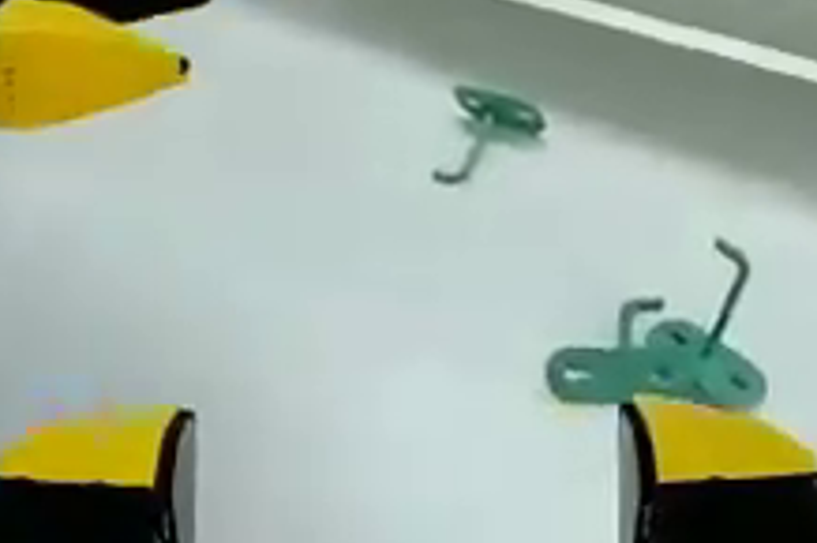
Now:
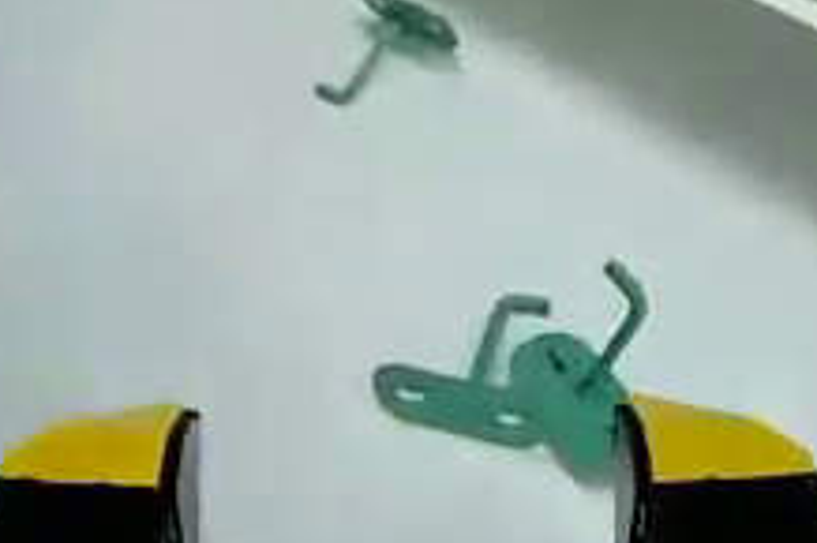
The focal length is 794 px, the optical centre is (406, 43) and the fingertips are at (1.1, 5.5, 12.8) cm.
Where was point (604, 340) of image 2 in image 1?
[716, 309]
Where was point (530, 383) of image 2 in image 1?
[668, 351]
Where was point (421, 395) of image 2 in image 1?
[585, 372]
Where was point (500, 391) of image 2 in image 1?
[649, 355]
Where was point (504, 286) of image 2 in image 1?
[624, 294]
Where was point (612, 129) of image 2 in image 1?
[688, 177]
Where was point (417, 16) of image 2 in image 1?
[510, 109]
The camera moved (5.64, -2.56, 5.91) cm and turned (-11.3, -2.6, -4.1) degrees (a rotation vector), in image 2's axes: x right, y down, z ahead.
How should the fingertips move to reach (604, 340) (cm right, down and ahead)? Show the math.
In image 1: (716, 309)
Lens distortion: too large to triangulate
Depth ≈ 19.4 cm
Right of the camera ≈ 5.2 cm
Down from the camera ≈ 7.8 cm
Offset = (right, down, depth) - fingertips = (5.2, 7.8, 19.4) - (1.1, 5.5, 12.8) = (4.1, 2.3, 6.6) cm
If I closed now, would that point be between the fingertips? no
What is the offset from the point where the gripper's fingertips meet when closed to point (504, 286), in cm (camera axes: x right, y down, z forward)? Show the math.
In image 1: (624, 294)
Lens distortion: too large to triangulate
Depth ≈ 21.2 cm
Right of the camera ≈ 2.7 cm
Down from the camera ≈ 6.8 cm
Offset = (right, down, depth) - fingertips = (2.7, 6.8, 21.2) - (1.1, 5.5, 12.8) = (1.6, 1.3, 8.4) cm
If I closed now, would that point be between the fingertips? no
